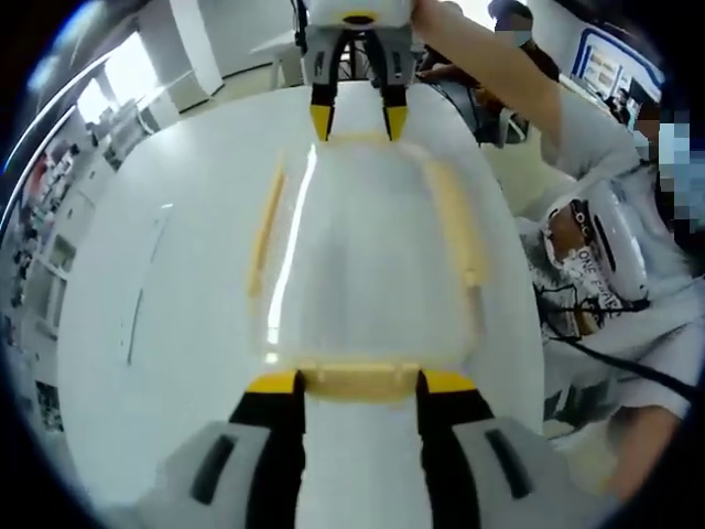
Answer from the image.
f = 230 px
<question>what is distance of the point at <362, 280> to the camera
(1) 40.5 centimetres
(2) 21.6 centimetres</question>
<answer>2</answer>
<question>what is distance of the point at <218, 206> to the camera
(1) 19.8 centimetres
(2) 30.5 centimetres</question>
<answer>2</answer>
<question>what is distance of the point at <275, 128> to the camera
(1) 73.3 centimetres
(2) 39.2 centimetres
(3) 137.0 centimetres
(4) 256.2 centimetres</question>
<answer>2</answer>
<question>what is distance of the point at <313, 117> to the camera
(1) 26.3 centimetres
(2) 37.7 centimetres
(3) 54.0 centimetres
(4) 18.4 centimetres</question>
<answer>4</answer>
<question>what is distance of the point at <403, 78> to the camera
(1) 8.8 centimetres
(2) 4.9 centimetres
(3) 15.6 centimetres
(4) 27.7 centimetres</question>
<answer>3</answer>
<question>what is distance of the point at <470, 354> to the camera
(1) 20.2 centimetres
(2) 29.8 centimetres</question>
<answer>1</answer>
